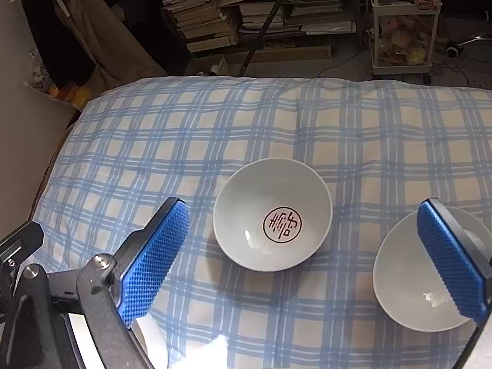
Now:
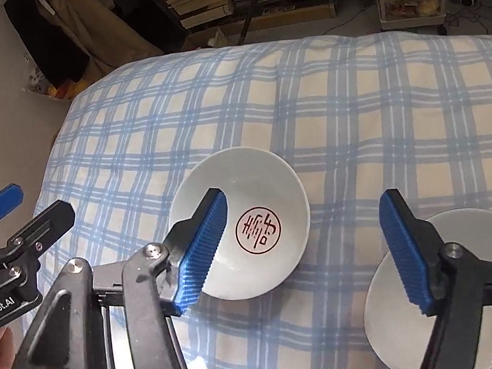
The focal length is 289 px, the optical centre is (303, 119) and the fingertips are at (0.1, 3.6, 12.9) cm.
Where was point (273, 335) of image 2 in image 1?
[291, 310]
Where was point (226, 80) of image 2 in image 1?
[254, 106]
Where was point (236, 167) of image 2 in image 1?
[272, 174]
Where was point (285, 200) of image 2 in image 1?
[311, 203]
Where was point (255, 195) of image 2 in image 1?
[282, 197]
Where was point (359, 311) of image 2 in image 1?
[363, 287]
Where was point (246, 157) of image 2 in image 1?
[281, 167]
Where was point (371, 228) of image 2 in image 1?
[373, 224]
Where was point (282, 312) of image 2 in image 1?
[300, 290]
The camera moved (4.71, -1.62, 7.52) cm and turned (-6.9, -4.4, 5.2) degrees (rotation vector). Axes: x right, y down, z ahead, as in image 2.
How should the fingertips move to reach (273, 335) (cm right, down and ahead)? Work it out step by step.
Match in image 1: (291, 310)
Lens distortion: too large to triangulate
Estimated depth ≈ 17.9 cm
Right of the camera ≈ -2.3 cm
Down from the camera ≈ 17.0 cm
Offset = (right, down, depth) - fingertips = (-2.3, 17.0, 17.9) - (0.1, 3.6, 12.9) = (-2.4, 13.4, 5.0) cm
Is that point where the fingertips would close? no
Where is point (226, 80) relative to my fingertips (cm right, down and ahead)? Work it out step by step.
Match in image 1: (254, 106)
Lens distortion: small
Without the rotation = (254, 106) rotated by (6.9, 4.4, -5.2) degrees = (274, 75)
Parallax in x = 274 - 226 = 48 px
Pixels from centre = 274 - 303 = -29 px
Depth = (focal length × move right - pixels from centre × move ahead) / parallax = (289 × 4.71 - (-29) × 7.52) / 48 = (1361.19 - (-218.08)) / 48 = 1579.27 / 48 = 32.9 cm
Right of the camera ≈ -9.0 cm
Down from the camera ≈ -4.6 cm
Offset = (right, down, depth) - fingertips = (-9.0, -4.6, 32.9) - (0.1, 3.6, 12.9) = (-9.1, -8.2, 20.0) cm
Is that point where the fingertips would close? no
